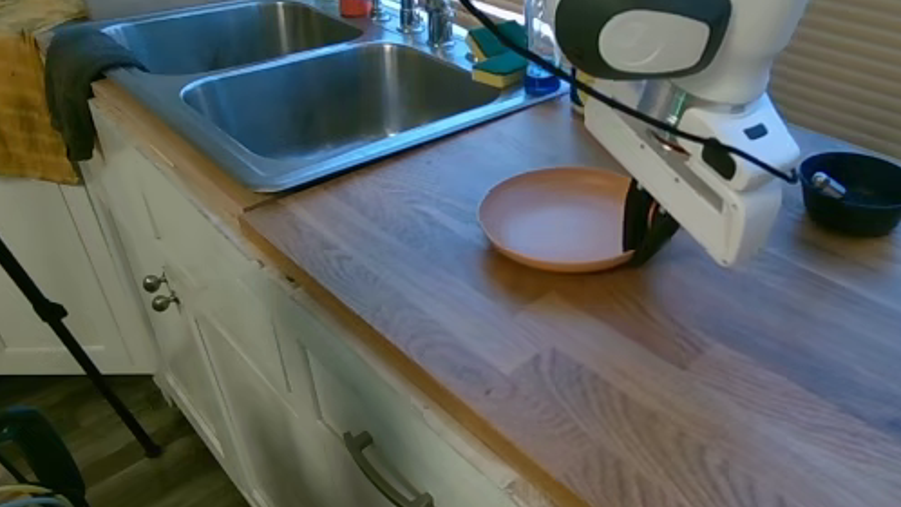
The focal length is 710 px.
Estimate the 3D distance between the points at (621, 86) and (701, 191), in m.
0.11
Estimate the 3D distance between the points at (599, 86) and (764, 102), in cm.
14.6
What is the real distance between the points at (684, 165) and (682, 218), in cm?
4.4
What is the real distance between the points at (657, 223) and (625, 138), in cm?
7.9
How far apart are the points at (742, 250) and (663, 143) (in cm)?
10.1
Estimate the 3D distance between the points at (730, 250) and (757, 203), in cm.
4.6
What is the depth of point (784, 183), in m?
0.53
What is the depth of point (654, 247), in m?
0.63
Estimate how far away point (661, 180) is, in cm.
58.3
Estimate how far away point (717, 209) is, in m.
0.54
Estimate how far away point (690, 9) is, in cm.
42.0
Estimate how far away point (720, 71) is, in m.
0.48
